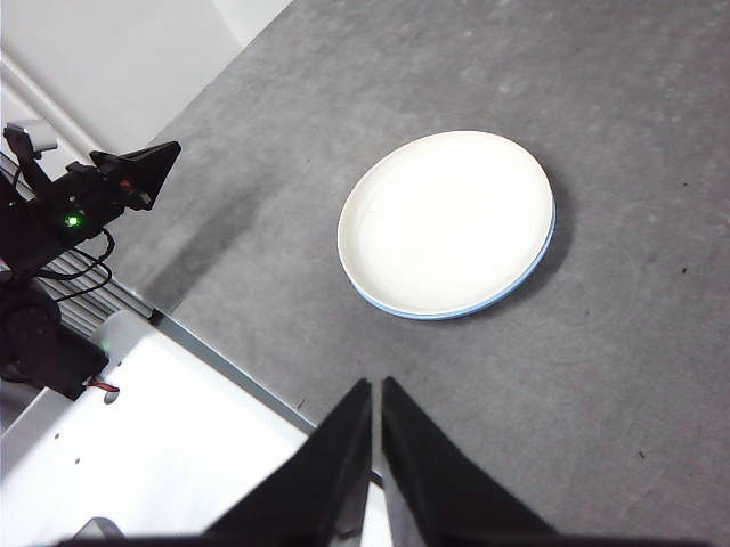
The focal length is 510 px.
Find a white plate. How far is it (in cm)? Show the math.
Location: (448, 220)
Opposite edges: (347, 275), (546, 176)
Span in pixels = √((546 - 347)² + (275 - 176)²) = 222 px
Real span ≈ 20.0 cm
Distance = focal length · real span / span in pixels = 510 · 20.0 / 222 = 45.9 cm
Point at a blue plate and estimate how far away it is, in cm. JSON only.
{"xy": [502, 295], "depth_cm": 41.1}
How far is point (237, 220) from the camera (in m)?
0.629
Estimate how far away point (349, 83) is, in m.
0.706
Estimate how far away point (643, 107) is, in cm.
49.5
